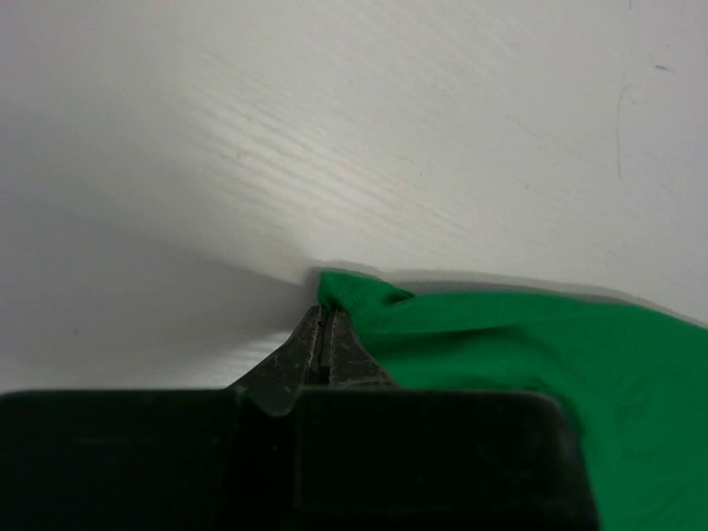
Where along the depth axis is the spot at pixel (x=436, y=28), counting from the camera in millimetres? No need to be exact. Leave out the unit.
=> 138
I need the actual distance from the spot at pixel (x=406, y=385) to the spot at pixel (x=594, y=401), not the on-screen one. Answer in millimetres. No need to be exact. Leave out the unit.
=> 146
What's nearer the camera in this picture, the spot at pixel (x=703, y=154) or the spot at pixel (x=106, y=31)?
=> spot at pixel (x=106, y=31)
